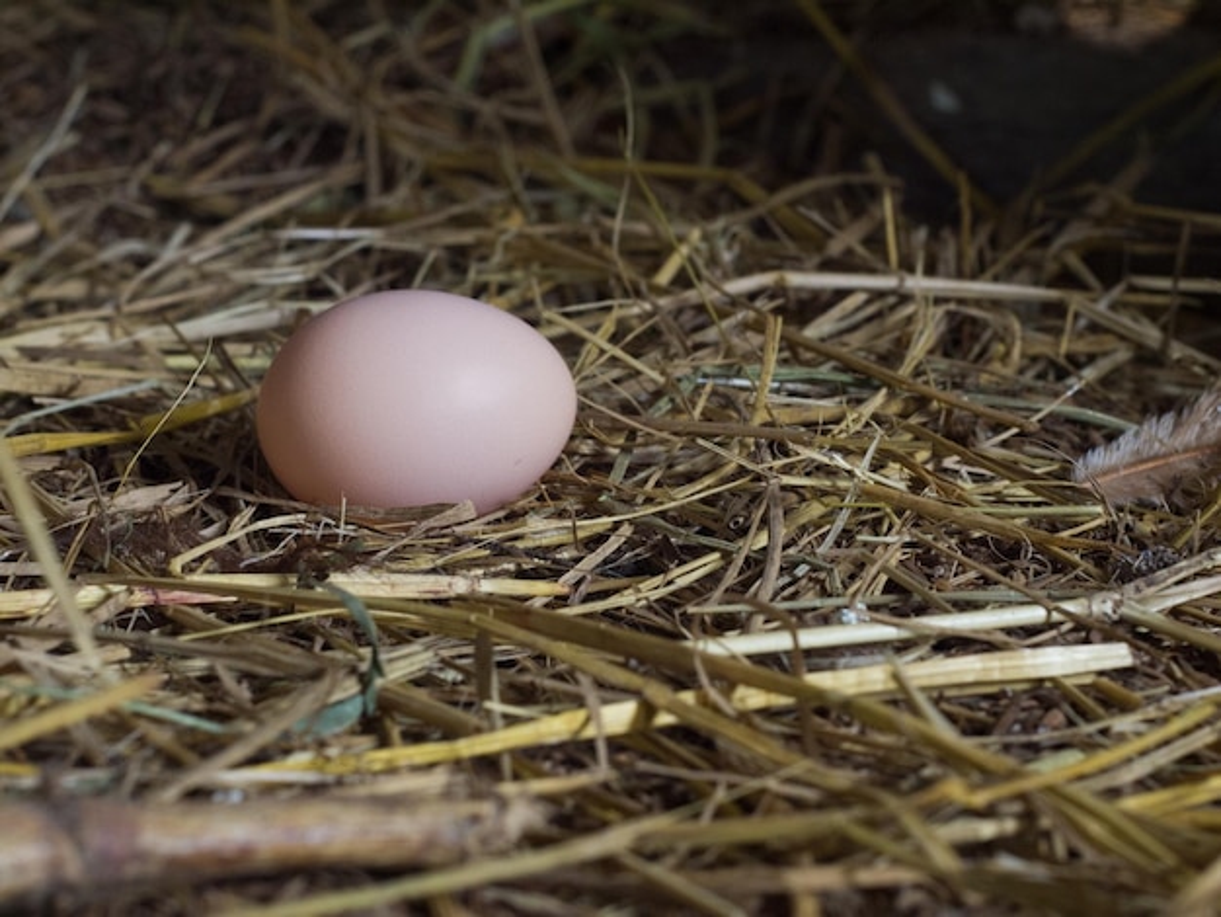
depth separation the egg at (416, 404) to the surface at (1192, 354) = 87 mm
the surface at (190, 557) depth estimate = 373 mm
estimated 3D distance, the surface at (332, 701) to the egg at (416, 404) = 61 mm
